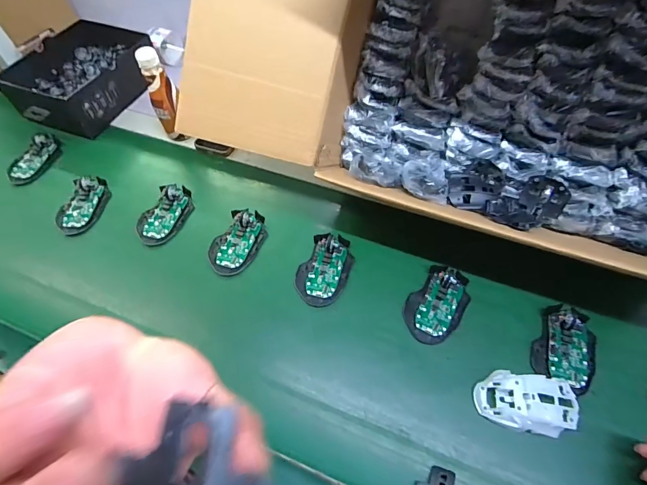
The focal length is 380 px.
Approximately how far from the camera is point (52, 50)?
2.651ft

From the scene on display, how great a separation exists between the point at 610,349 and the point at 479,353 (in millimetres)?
164

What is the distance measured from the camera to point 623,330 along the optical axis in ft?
1.658

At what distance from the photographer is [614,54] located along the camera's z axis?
448 mm

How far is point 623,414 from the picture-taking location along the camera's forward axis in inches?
17.81

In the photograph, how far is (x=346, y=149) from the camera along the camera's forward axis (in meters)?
0.572

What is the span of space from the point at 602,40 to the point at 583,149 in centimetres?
12.4

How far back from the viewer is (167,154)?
71.9 cm

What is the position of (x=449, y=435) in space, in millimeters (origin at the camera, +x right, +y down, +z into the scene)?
(152, 232, 455)

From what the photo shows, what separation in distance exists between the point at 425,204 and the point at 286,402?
0.305m

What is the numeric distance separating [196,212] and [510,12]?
52.8 centimetres

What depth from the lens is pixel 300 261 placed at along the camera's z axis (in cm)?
58.4

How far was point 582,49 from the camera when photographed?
455 millimetres

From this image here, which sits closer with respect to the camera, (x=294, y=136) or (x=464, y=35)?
(x=294, y=136)

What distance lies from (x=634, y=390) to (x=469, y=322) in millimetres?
202

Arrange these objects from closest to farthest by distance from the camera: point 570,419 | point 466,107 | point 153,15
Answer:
point 570,419, point 466,107, point 153,15

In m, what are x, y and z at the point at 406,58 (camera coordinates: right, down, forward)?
(0.111, -0.248, 0.518)

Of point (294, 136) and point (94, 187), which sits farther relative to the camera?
point (94, 187)

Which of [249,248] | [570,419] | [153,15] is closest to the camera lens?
[570,419]

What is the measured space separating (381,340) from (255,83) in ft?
1.222

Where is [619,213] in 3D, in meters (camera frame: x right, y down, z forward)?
(0.370, -0.036, 0.475)

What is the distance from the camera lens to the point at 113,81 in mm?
746

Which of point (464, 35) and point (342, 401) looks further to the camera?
point (464, 35)
